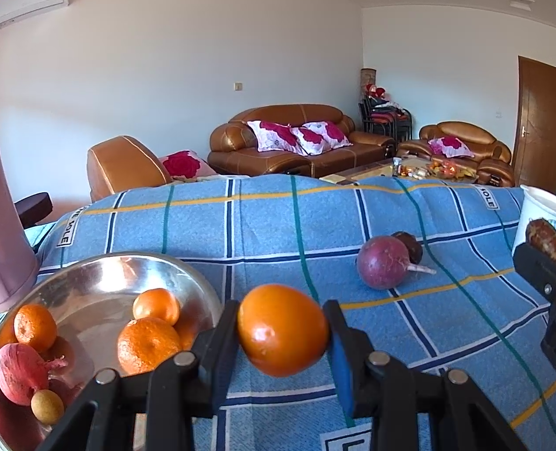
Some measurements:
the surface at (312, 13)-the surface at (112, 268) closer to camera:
The surface at (112, 268)
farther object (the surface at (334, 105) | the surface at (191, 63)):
The surface at (334, 105)
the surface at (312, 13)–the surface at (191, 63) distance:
2.02 m
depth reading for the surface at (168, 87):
2.11 m
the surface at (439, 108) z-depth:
3.21 m
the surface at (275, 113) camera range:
2.72 m
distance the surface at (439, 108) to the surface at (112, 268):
4.34 m
